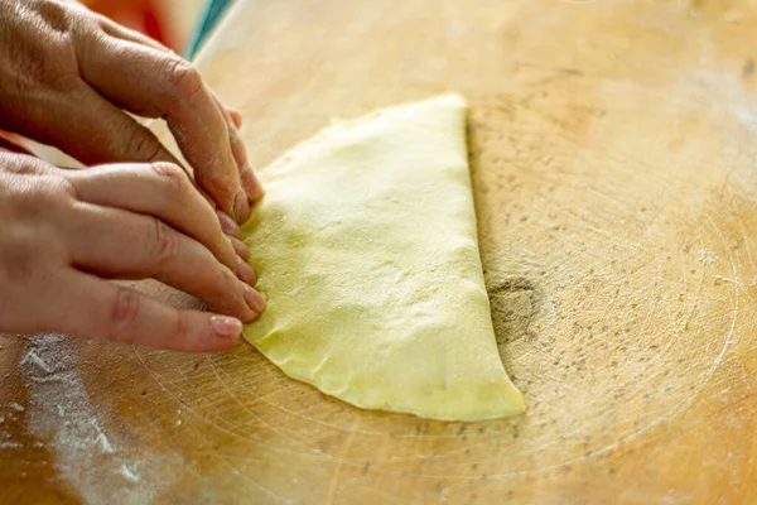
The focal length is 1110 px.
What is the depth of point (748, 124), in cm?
48.7
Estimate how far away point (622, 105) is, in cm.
50.3
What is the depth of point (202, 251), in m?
0.387
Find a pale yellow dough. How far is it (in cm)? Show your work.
Location: (380, 267)
Edges: (345, 123), (415, 413)
Apparent size = sqrt((415 - 345)^2 + (413 - 123)^2) = 298 px
Real size ≈ 11.5 cm
Distance from the camera = focal length * real size / apparent size = 1110 * 11.5 / 298 = 42.8 cm
